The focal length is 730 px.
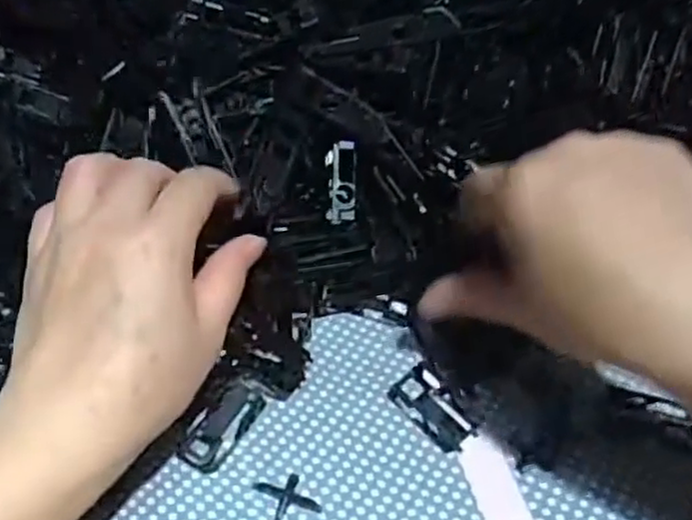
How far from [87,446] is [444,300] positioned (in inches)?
5.78

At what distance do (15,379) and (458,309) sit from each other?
167 mm

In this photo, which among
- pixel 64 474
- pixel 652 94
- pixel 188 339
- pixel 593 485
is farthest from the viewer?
pixel 652 94

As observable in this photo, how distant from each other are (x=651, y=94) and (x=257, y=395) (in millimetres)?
221

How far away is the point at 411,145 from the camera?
0.331 meters

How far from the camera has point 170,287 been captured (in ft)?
0.839

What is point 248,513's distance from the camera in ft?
0.946

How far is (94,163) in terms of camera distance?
0.916ft

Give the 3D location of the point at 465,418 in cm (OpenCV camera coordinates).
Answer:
(5.1, 6.8, 31.6)

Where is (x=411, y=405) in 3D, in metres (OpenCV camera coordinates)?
(0.029, 0.063, 0.319)

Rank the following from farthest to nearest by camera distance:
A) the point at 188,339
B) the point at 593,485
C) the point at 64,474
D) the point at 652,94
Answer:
1. the point at 652,94
2. the point at 593,485
3. the point at 188,339
4. the point at 64,474

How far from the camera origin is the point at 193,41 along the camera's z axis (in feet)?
1.105

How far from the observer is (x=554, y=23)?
0.348m

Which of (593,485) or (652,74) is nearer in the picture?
(593,485)

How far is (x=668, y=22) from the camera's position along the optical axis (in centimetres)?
34.4

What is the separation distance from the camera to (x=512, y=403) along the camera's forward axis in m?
0.317

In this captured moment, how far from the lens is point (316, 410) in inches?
12.51

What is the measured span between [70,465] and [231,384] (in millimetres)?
96

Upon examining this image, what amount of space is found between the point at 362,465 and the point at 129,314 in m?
0.120

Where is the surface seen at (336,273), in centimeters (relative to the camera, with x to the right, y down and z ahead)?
(-0.5, 0.6, 33.5)

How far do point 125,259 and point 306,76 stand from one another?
0.454 feet

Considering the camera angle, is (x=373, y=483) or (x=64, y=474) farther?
(x=373, y=483)
